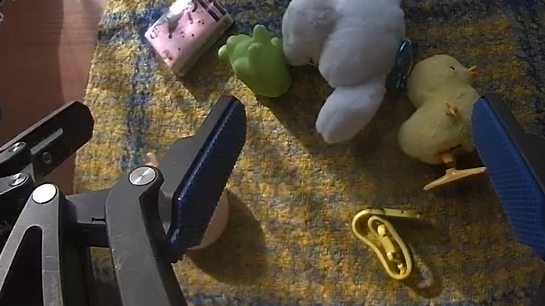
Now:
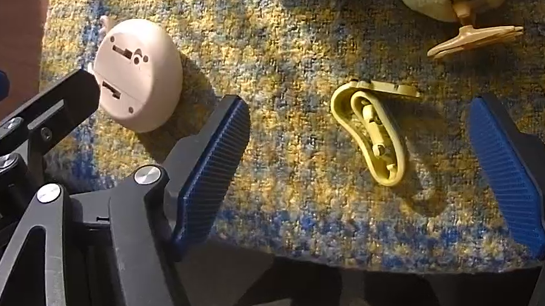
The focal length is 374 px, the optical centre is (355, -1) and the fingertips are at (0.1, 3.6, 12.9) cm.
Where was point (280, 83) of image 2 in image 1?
[310, 211]
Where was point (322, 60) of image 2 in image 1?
[343, 194]
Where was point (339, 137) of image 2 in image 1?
[359, 247]
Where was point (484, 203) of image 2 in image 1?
[471, 285]
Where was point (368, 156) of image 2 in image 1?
[383, 259]
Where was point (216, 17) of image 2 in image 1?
[252, 160]
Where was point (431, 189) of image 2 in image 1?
[431, 279]
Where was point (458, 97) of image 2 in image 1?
[446, 214]
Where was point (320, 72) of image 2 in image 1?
[342, 202]
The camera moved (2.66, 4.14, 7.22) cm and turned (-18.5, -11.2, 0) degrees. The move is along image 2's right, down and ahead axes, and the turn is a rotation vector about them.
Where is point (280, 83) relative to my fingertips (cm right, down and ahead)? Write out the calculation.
Match in image 1: (310, 211)
Lens distortion: too large to triangulate
Depth ≈ 19.5 cm
Right of the camera ≈ -4.0 cm
Down from the camera ≈ 4.5 cm
From the fingertips = (right, down, depth) - fingertips = (-4.0, 4.5, 19.5) - (0.1, 3.6, 12.9) = (-4.1, 0.9, 6.6) cm
Is that point where the fingertips would close? no
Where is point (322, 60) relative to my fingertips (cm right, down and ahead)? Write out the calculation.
Match in image 1: (343, 194)
Lens distortion: too large to triangulate
Depth ≈ 19.5 cm
Right of the camera = (x - centre x) * depth / focal length = (322 - 355) * 19.5 / 374 = -1.7 cm
Down from the camera = (y - centre y) * depth / focal length = (60 - (-1)) * 19.5 / 374 = 3.2 cm
From the fingertips = (right, down, depth) - fingertips = (-1.7, 3.2, 19.5) - (0.1, 3.6, 12.9) = (-1.8, -0.4, 6.6) cm
Is that point where the fingertips would close? no
